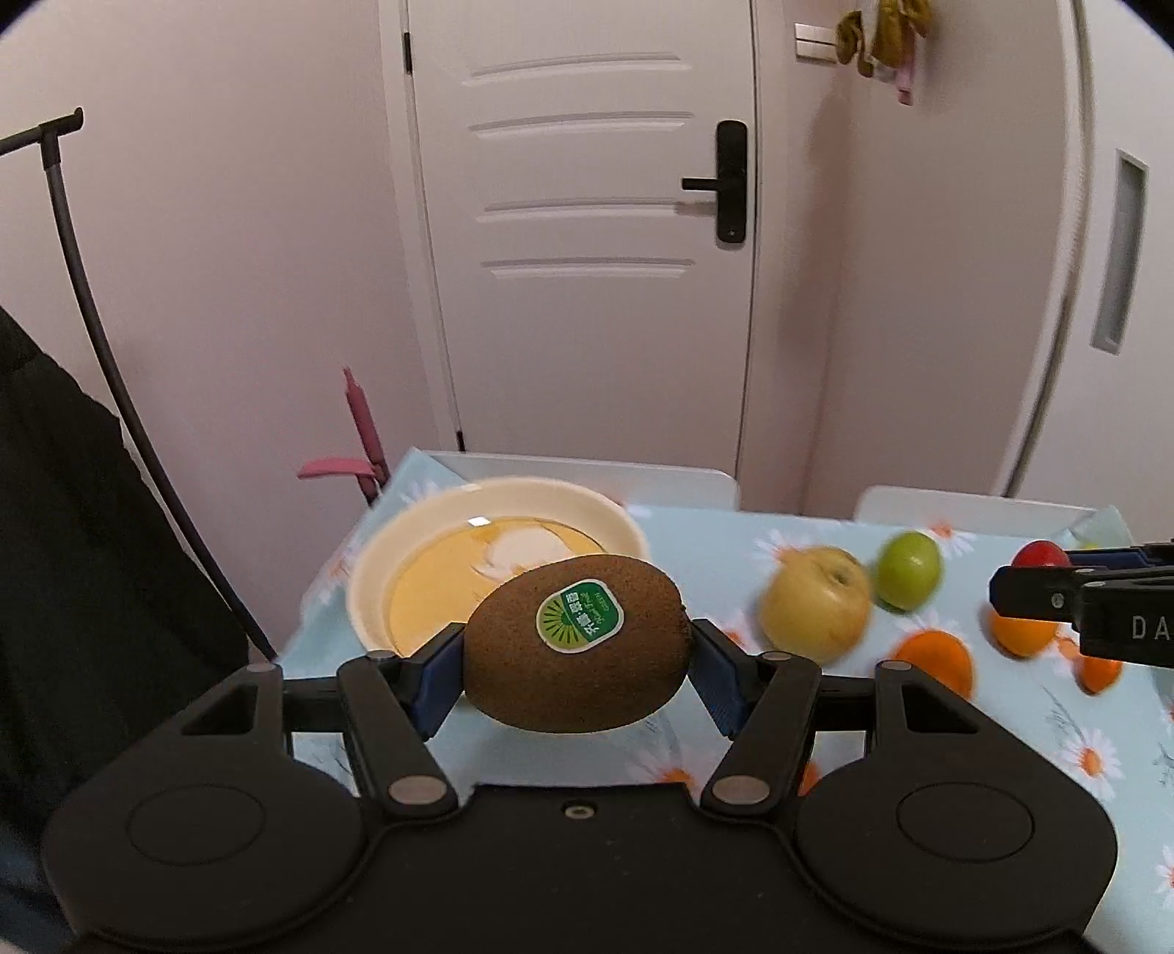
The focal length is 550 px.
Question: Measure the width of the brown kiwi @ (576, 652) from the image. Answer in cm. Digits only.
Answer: 5.7

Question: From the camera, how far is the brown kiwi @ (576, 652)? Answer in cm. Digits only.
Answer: 12.4

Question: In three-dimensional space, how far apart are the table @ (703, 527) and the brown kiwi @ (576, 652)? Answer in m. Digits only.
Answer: 0.310

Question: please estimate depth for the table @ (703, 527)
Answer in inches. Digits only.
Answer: 16.5

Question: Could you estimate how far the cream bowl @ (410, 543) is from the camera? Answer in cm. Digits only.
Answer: 39.7

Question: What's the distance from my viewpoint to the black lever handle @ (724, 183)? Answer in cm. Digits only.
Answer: 96.4

